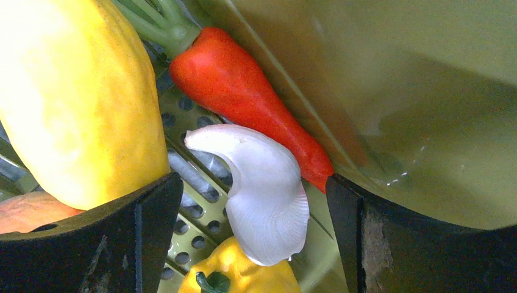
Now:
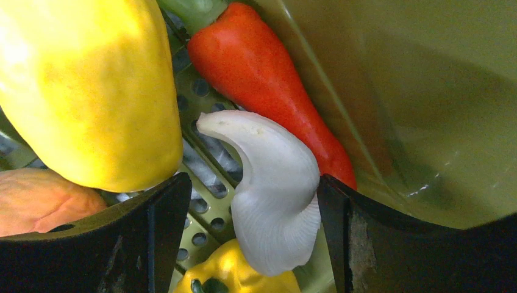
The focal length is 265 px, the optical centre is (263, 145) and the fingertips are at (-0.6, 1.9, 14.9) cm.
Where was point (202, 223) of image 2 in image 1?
[199, 226]
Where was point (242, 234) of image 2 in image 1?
[239, 231]
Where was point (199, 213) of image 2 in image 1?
[195, 218]
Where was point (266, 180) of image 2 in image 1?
[254, 181]
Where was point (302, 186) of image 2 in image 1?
[286, 182]
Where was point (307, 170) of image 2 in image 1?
[288, 168]
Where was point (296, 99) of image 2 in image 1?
[271, 106]
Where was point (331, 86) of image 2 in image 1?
[300, 91]
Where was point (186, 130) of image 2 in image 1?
[176, 142]
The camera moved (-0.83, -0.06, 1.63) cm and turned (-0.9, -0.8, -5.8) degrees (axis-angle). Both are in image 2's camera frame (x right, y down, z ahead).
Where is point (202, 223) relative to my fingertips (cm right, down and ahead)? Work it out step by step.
Match in image 1: (199, 226)
Lens distortion: small
Without the rotation = (199, 226) rotated by (0.9, 0.8, 5.8) degrees = (196, 215)
Parallax in y = 215 - 223 = -8 px, too small to triangulate
Depth by eye ≈ 17.5 cm
Right of the camera = (x - centre x) · depth / focal length = (202 - 263) · 17.5 / 265 = -4.0 cm
Down from the camera = (y - centre y) · depth / focal length = (223 - 145) · 17.5 / 265 = 5.2 cm
From the fingertips = (right, down, depth) - fingertips = (-4.0, 5.2, 17.5) - (-0.6, 1.9, 14.9) = (-3.4, 3.3, 2.6) cm
Between the fingers? no
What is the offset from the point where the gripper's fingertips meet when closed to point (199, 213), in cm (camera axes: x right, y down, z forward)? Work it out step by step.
Match in image 1: (195, 218)
Lens distortion: small
Without the rotation = (195, 218) rotated by (0.9, 0.8, 5.8) degrees = (192, 206)
Parallax in x = 192 - 199 = -7 px, too small to triangulate
Depth by eye ≈ 17.4 cm
Right of the camera = (x - centre x) · depth / focal length = (199 - 263) · 17.4 / 265 = -4.2 cm
Down from the camera = (y - centre y) · depth / focal length = (213 - 145) · 17.4 / 265 = 4.5 cm
From the fingertips = (right, down, depth) - fingertips = (-4.2, 4.5, 17.4) - (-0.6, 1.9, 14.9) = (-3.6, 2.6, 2.5) cm
Between the fingers? no
